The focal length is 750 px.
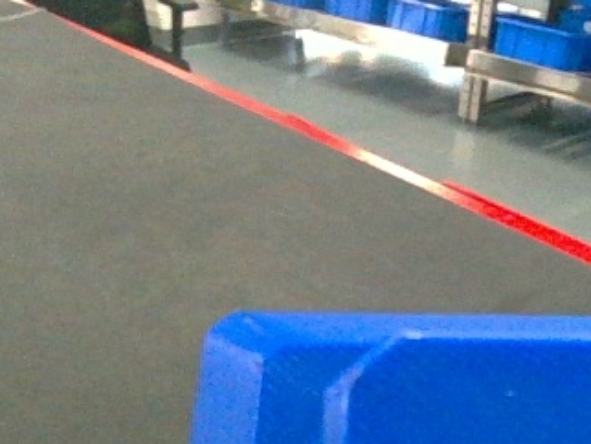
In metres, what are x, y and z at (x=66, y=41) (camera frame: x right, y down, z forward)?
(-0.367, -0.290, 1.278)

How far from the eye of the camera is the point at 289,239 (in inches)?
25.15

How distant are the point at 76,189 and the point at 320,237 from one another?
0.817ft

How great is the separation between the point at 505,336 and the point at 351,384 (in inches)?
0.56

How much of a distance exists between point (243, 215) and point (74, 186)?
0.177 meters

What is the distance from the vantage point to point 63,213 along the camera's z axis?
683 mm

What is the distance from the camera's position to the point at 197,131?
89.6cm

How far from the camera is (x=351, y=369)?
0.065 meters

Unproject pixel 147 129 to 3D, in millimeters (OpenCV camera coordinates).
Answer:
(-170, -106, 899)

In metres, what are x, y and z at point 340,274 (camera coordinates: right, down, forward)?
(0.035, 0.042, 0.583)

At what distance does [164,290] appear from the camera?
1.836 ft

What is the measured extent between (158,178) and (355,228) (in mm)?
218

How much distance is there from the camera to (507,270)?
0.591m

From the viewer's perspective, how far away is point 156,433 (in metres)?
0.413

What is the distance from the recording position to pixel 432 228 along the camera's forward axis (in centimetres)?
66.1

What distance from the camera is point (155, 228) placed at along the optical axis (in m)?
0.660

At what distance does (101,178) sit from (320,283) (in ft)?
0.967
